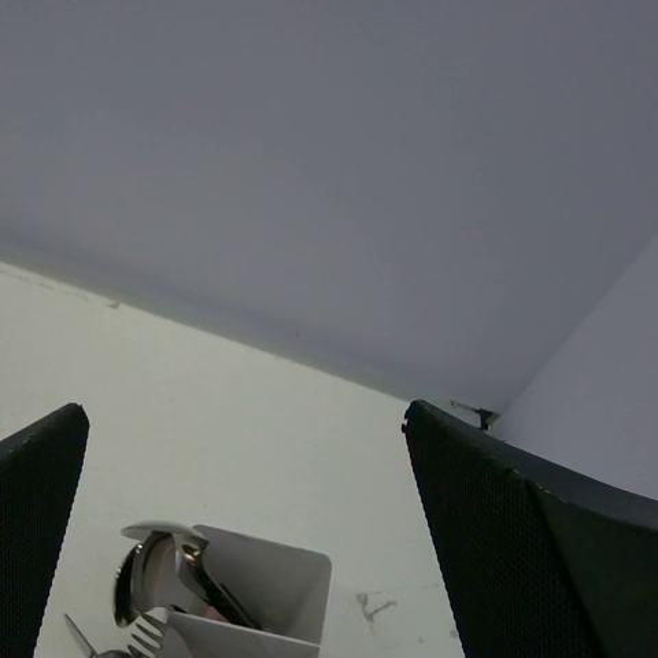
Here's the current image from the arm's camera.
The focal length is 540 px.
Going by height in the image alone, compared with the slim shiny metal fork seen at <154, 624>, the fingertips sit higher.
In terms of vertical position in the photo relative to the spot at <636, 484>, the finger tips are further up.
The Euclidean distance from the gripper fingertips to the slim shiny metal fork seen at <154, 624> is 20.8 cm.
